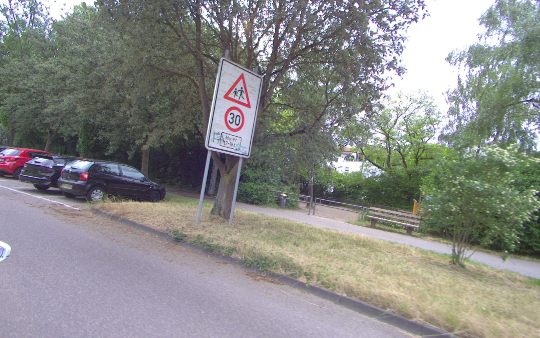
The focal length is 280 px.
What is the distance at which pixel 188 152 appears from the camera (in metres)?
20.9

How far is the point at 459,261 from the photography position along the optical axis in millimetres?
6402

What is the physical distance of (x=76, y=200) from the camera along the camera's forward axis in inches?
392

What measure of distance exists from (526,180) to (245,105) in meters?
10.9

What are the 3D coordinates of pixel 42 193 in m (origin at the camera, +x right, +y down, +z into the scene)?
(-8.55, 0.61, 10.40)

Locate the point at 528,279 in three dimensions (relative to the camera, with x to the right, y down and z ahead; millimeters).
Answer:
(5747, 2219, 6210)

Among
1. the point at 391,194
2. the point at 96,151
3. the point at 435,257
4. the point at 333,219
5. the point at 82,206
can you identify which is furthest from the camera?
the point at 391,194

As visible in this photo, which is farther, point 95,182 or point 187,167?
point 187,167

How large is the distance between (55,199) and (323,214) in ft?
46.2

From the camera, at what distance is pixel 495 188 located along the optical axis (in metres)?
5.34

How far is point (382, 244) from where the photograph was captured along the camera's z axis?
8243 millimetres

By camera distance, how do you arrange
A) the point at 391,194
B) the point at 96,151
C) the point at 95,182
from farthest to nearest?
the point at 391,194, the point at 96,151, the point at 95,182

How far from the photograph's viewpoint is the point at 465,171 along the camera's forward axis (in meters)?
6.27

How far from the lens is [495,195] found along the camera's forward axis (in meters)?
6.36

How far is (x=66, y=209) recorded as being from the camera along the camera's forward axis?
25.5 ft

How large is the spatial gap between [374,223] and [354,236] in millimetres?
4412

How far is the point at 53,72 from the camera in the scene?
1660 centimetres

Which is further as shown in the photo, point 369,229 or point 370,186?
point 370,186

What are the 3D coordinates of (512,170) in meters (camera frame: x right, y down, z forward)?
(5.07, -0.13, 5.83)

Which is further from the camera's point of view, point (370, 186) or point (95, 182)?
point (370, 186)

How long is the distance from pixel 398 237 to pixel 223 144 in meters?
8.29

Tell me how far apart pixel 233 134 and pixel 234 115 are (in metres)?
0.43

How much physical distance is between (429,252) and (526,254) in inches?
231
